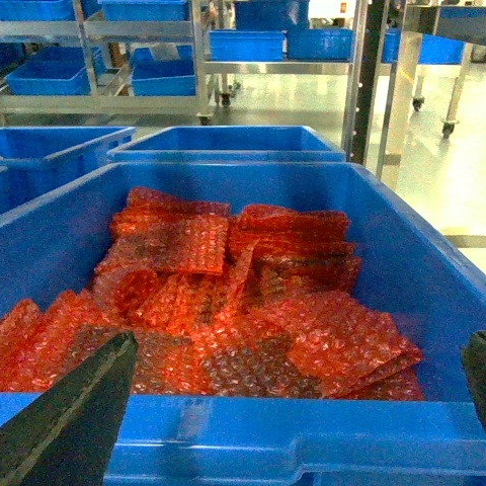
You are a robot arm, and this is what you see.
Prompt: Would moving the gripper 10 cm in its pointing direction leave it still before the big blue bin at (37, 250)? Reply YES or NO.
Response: YES

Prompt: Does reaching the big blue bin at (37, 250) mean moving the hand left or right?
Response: Left, no doubt.

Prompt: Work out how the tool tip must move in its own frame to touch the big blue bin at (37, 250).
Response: Shift 21.2 cm left, 11.3 cm down and 23.5 cm forward.

